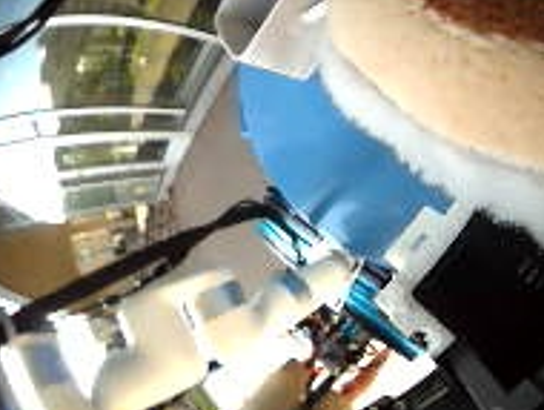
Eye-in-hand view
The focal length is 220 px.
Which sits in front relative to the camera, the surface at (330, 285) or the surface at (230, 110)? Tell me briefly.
Pretty sure it's the surface at (330, 285).

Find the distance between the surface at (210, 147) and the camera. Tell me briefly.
The depth is 2.65 m.

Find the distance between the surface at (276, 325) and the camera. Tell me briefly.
Its depth is about 0.36 m.

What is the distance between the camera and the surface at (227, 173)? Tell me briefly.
2.38 m, roughly.

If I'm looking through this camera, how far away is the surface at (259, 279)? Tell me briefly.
Looks like 2.23 m.

